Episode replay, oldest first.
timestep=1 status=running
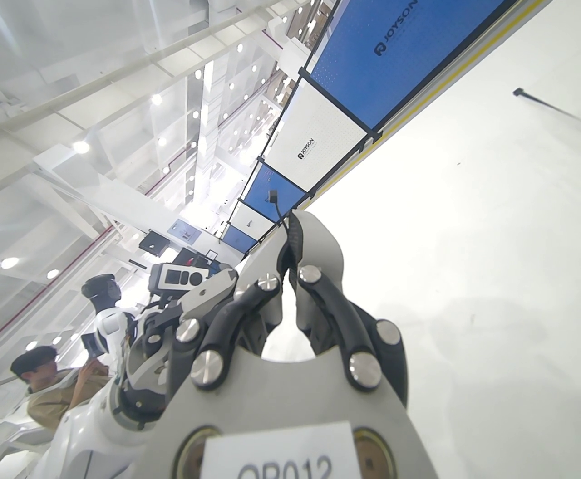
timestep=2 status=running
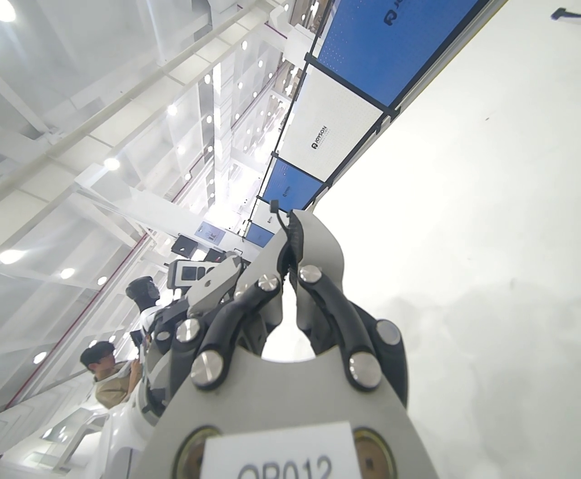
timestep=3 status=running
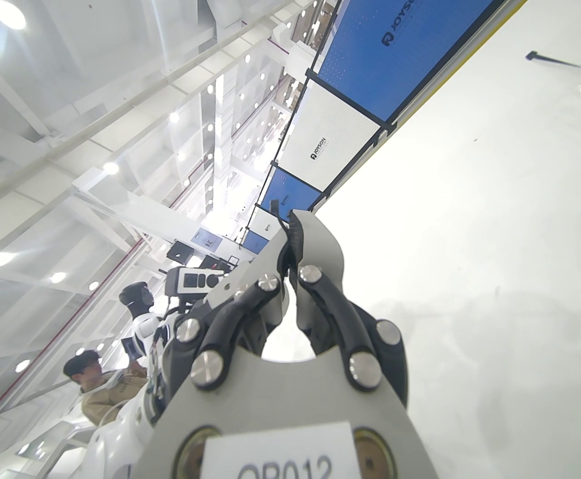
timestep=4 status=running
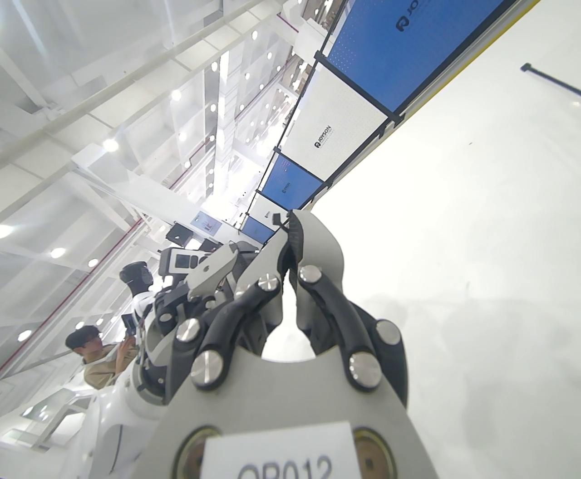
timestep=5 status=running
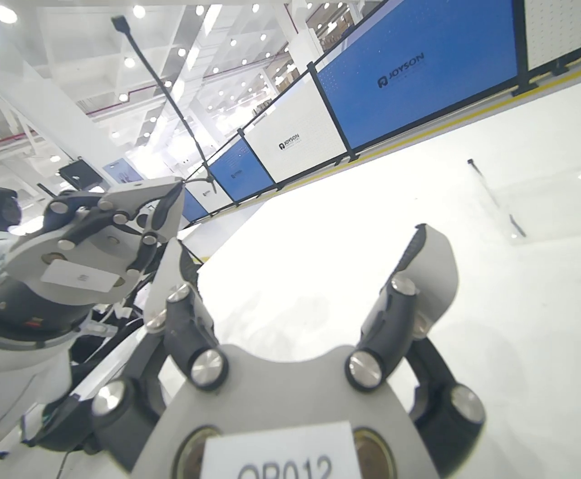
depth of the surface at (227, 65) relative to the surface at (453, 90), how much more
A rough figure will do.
5.4 m
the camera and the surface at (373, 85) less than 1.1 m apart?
no
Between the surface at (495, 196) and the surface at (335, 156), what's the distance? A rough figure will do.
2.5 m
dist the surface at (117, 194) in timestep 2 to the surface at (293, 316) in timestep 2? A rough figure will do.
6.9 m
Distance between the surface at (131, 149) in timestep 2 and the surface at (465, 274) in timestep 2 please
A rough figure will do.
7.8 m
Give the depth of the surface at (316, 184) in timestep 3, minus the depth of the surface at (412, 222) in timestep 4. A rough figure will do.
2.9 m
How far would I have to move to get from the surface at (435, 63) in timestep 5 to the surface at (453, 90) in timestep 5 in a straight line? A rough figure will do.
0.3 m
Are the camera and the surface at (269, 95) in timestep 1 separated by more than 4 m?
yes
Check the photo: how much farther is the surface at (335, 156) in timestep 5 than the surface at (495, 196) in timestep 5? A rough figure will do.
2.3 m
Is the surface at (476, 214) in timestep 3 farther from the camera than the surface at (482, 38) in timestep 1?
no
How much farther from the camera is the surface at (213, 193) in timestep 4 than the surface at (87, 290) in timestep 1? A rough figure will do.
6.8 m
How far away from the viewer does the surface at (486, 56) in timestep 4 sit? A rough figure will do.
0.3 m
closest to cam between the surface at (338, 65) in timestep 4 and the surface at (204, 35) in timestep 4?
the surface at (338, 65) in timestep 4
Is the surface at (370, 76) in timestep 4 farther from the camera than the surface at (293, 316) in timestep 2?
yes
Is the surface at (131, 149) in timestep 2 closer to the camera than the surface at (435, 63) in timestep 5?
no
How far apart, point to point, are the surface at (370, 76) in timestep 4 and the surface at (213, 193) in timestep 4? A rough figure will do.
7.3 m
